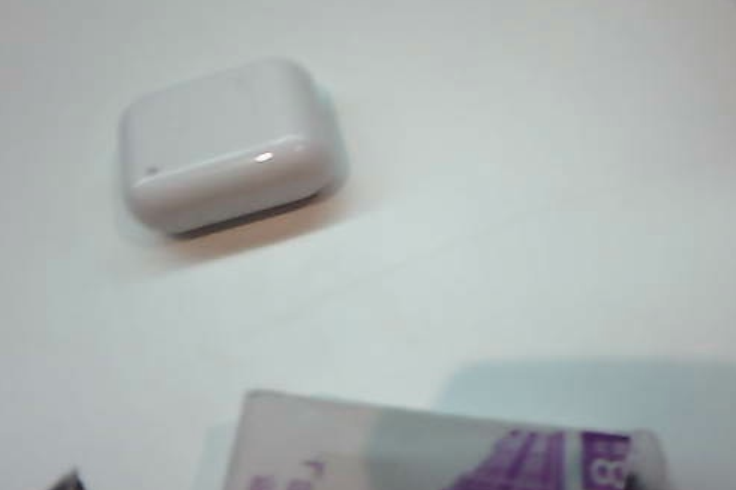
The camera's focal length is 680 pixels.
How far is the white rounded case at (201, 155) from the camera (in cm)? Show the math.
Physical size: about 6.1 cm
Endpoints: (121, 178), (336, 119)
Size in the image = sqrt((336 - 121)^2 + (178 - 119)^2) = 223 px
Distance = focal length * physical size / size in the image = 680 * 6.1 / 223 = 18.6 cm
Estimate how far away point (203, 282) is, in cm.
18.0
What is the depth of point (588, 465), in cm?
11.3
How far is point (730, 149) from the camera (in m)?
0.18
